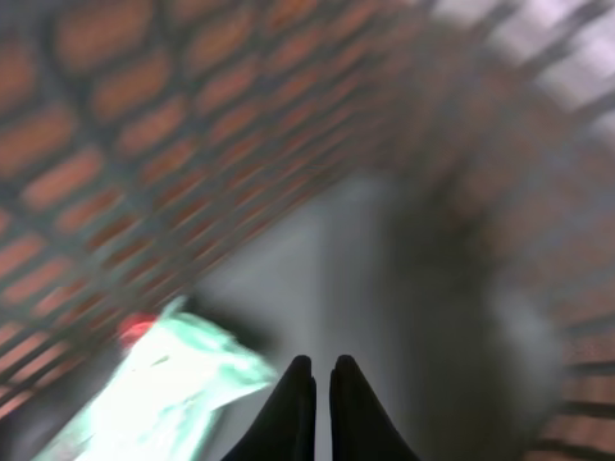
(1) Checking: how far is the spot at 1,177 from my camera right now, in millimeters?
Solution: 134 millimeters
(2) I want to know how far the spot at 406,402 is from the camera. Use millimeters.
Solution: 281 millimeters
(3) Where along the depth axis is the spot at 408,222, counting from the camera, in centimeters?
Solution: 33.0 centimeters
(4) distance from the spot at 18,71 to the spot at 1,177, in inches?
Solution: 1.5 inches
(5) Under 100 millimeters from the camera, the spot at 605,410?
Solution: no
